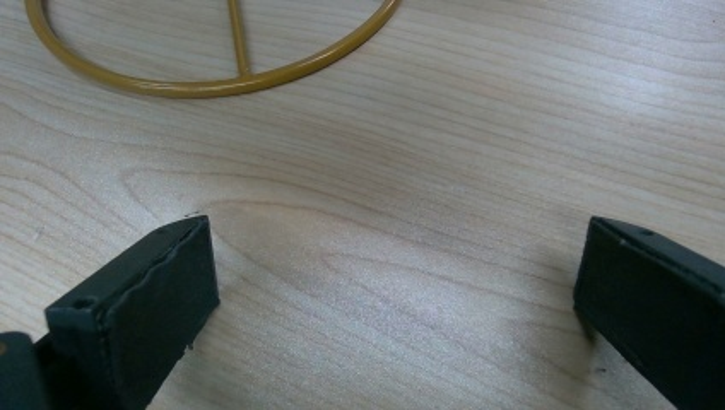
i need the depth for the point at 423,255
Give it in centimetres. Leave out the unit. 9.9
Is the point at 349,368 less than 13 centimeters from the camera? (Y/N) Y
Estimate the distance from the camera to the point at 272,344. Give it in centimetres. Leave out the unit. 9.0
